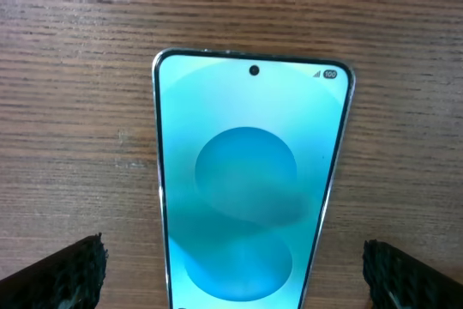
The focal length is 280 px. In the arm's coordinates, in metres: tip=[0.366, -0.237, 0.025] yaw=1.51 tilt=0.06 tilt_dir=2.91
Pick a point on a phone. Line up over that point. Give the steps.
Phone: pixel (252, 108)
Going straight down, the gripper lands at: (237, 205)
Gap right in the picture: about 0.005 m
Gap up in the picture: about 0.044 m
Picture right, in the arm's axes = (cos(yaw), sin(yaw)) = (cos(1.51), sin(1.51)) = (0.061, 0.998)
Picture up, in the arm's axes = (-sin(yaw), cos(yaw)) = (-0.998, 0.061)
Move = gap right * picture right + gap up * picture up = 0.005 * (0.061, 0.998) + 0.044 * (-0.998, 0.061) = (-0.044, 0.008) m
Goal = tip + move = (0.366, -0.237) + (-0.044, 0.008) = (0.322, -0.229) m
Length of the move = sqrt((-0.044)^2 + 0.008^2) = 0.045 m
Lined up before the move (within 0.02 m)? 0.045 >= 0.02, so no
